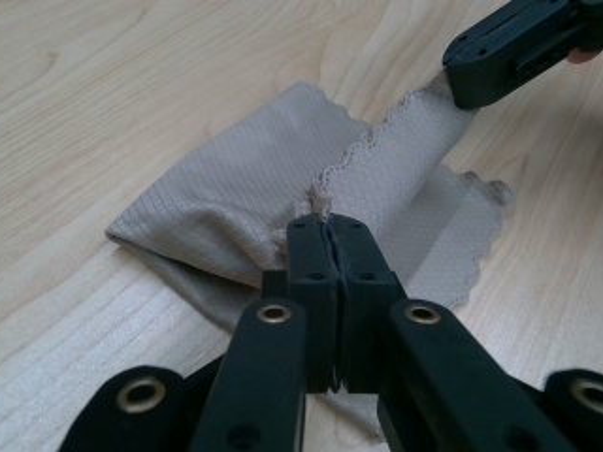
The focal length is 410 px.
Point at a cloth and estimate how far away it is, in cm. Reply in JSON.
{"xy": [260, 202], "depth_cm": 17.0}
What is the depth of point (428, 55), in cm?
25.5
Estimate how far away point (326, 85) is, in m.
0.227
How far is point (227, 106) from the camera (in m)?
0.209
